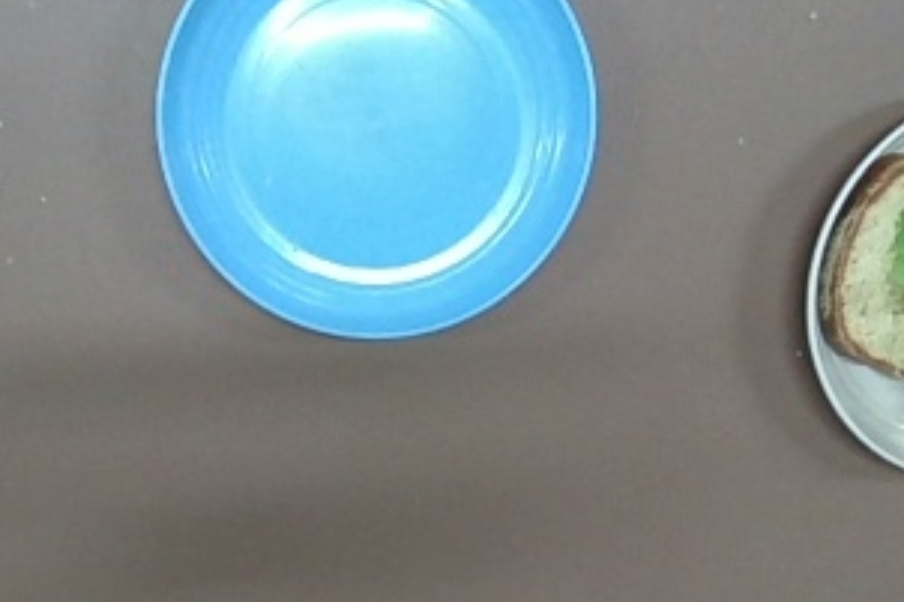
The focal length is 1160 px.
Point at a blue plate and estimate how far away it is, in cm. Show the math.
Pixel: (375, 73)
Opposite edges: (160, 115), (594, 115)
Size in pixels = 594 - 160 = 434 px
Actual size ≈ 19.8 cm
Distance = focal length × actual size / size in pixels = 1160 × 19.8 / 434 = 52.9 cm
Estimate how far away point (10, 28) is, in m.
0.526
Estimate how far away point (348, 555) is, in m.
0.594
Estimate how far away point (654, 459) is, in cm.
59.6
